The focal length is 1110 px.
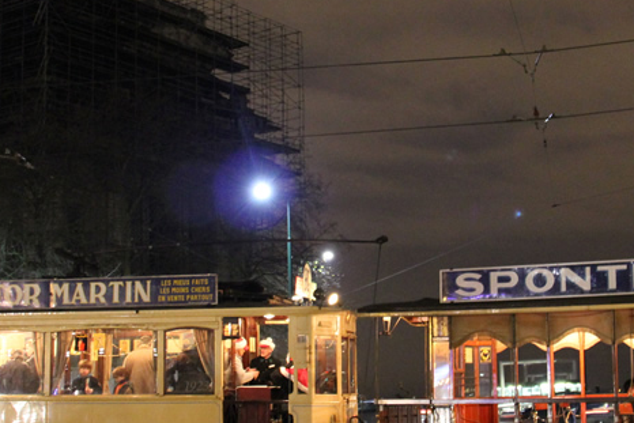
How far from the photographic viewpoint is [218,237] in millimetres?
44230

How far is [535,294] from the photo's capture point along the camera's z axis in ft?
51.2

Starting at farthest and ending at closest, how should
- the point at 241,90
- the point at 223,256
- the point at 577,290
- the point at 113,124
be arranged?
1. the point at 241,90
2. the point at 223,256
3. the point at 113,124
4. the point at 577,290

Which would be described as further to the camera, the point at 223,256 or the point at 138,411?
the point at 223,256

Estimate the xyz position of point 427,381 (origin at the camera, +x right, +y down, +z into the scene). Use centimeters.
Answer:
(166, 255, 1653)

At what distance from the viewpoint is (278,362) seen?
57.5ft

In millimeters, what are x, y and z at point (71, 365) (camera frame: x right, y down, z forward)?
(-3883, 2439, 17779)

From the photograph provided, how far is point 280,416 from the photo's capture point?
658 inches

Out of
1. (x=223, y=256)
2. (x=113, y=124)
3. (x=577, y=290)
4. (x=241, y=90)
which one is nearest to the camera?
(x=577, y=290)

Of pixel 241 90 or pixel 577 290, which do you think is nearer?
pixel 577 290

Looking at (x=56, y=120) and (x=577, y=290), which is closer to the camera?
(x=577, y=290)

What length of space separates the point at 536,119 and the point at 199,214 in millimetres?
30499

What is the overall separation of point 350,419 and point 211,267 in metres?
30.9

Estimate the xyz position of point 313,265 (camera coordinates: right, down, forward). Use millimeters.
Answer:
(-124, 2182, 44476)

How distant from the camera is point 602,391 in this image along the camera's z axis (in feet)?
62.9

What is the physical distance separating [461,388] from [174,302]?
463 centimetres

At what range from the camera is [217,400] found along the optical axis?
55.2ft

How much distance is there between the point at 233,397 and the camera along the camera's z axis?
16961 mm

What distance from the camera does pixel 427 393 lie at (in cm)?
1649

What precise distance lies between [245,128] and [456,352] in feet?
129

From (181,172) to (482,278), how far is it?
30.8 m

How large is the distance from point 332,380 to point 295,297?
1548 millimetres

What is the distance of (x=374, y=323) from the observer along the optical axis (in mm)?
17024
